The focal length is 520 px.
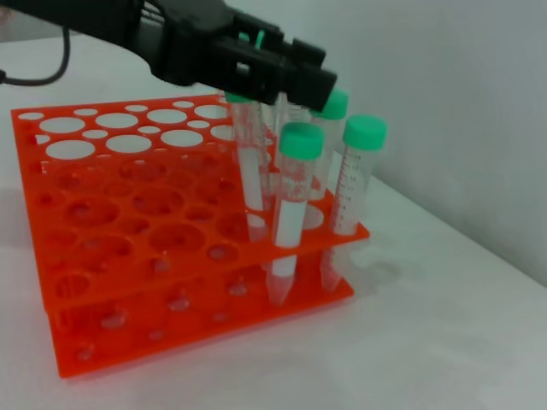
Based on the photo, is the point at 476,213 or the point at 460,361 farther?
the point at 476,213

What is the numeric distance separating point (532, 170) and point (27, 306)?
1.115 feet

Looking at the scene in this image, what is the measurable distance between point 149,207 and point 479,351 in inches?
8.50

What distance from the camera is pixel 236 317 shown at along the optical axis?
0.998 ft

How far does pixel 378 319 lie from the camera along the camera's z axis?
324 mm

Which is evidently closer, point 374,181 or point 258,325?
point 258,325

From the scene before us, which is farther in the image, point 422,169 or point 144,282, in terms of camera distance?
point 422,169

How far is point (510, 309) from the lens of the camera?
34.9 centimetres

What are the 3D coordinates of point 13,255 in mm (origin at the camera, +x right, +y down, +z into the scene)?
(-168, 31, 330)

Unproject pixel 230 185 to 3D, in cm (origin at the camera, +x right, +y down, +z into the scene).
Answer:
(-3.2, -1.3, 33.9)

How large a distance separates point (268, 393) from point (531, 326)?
0.182 metres

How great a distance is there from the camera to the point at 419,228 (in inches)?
16.29

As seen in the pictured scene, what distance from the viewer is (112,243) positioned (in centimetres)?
28.2

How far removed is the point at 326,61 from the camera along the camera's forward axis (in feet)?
1.614

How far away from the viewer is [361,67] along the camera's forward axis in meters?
0.462

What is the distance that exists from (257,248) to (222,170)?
84 mm

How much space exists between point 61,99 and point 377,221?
334 mm

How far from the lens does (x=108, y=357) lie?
0.269 meters

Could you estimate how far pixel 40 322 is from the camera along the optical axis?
0.951ft

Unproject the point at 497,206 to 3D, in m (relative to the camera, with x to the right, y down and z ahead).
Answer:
(0.167, 0.000, 0.398)

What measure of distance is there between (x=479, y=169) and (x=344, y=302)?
0.520 feet
